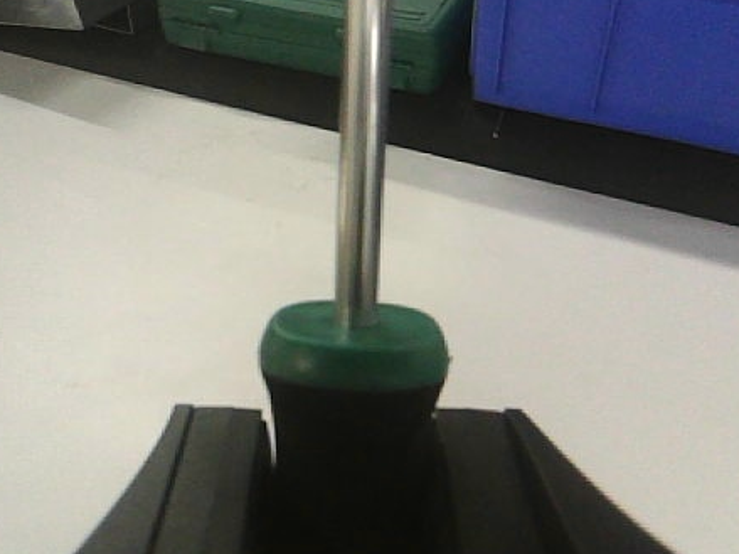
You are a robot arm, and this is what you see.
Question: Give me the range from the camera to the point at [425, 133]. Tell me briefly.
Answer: Its depth is about 0.881 meters.

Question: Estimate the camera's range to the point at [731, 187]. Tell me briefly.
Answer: Depth: 0.789 meters.

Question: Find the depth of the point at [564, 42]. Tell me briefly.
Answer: It's 0.795 meters away.

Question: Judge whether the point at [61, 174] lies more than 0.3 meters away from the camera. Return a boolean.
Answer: True

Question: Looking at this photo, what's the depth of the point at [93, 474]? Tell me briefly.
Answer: Somewhere near 0.568 meters.

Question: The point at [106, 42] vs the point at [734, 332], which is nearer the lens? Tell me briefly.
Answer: The closer one is the point at [734, 332].

